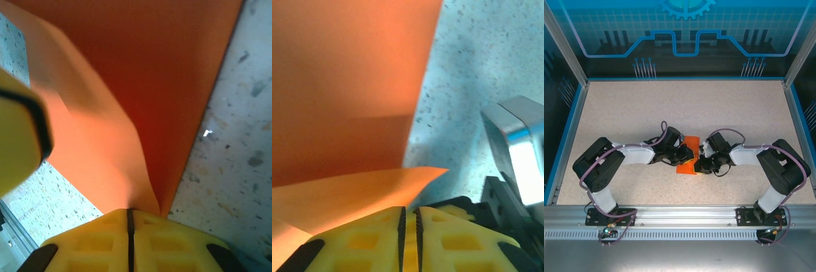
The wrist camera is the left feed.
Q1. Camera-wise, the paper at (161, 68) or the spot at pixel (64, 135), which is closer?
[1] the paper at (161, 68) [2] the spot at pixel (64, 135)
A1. 1

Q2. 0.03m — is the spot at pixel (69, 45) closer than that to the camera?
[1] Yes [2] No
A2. 2

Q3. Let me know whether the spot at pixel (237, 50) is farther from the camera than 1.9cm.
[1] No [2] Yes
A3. 2

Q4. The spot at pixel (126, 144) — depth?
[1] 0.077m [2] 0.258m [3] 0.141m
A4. 1

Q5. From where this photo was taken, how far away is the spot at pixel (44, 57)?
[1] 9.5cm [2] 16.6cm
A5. 1

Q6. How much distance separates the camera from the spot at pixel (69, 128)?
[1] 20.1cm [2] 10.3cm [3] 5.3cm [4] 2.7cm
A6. 2

